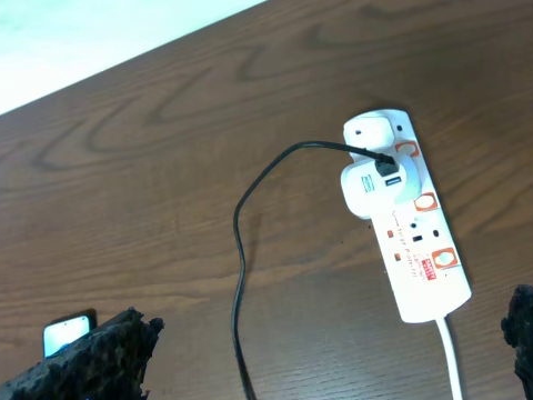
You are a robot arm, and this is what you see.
Looking down the gripper's axis, how far ahead of the tips is the white adapter at (389, 192) (millimeters)? Tell me briefly.
Answer:
218 millimeters forward.
Is the white adapter at (389, 192) rightward of where the gripper currently is? Write 1 for yes and 0 for no.
Answer:
1
